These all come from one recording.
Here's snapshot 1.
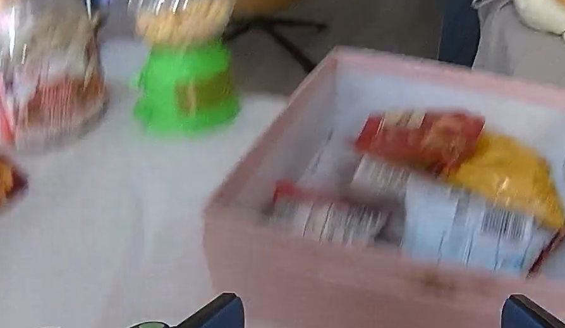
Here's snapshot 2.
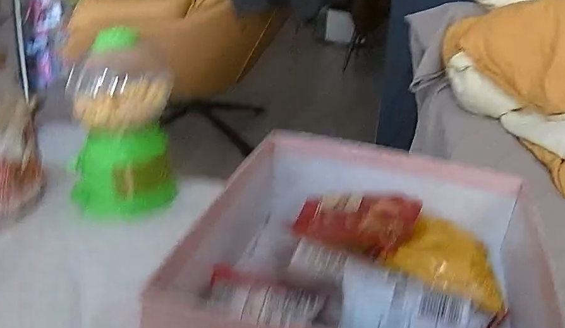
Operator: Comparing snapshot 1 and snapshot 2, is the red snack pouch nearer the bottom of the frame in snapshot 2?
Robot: Yes.
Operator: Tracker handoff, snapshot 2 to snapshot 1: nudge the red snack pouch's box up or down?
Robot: Up.
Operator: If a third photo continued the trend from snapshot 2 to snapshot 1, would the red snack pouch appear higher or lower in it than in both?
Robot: Higher.
